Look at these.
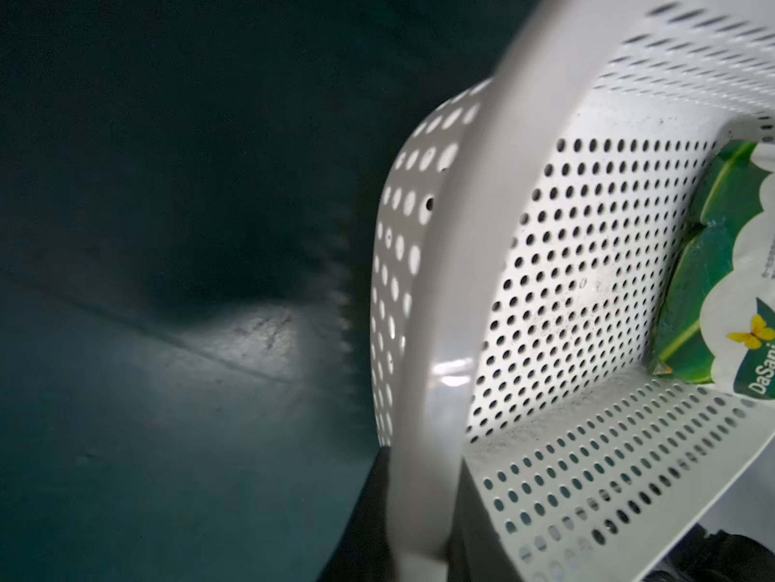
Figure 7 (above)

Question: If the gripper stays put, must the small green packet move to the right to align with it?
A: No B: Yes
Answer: A: No

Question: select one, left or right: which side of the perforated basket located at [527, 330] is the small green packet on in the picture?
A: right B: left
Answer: A: right

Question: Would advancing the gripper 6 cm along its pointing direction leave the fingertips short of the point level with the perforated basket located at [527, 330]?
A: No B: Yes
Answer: B: Yes

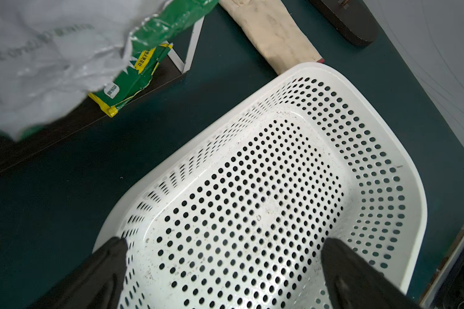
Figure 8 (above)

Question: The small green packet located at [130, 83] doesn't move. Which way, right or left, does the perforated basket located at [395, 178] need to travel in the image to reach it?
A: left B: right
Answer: A: left

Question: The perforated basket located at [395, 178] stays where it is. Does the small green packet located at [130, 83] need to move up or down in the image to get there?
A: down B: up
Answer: A: down

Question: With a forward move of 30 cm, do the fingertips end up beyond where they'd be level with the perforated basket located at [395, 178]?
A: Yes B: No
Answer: A: Yes

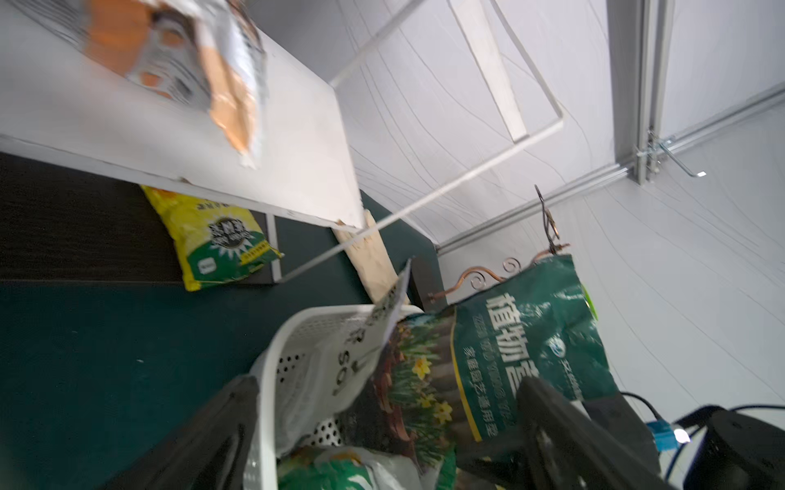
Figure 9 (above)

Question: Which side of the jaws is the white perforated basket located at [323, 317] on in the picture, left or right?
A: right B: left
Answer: B: left

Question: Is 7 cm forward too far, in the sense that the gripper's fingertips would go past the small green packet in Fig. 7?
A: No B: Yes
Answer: A: No

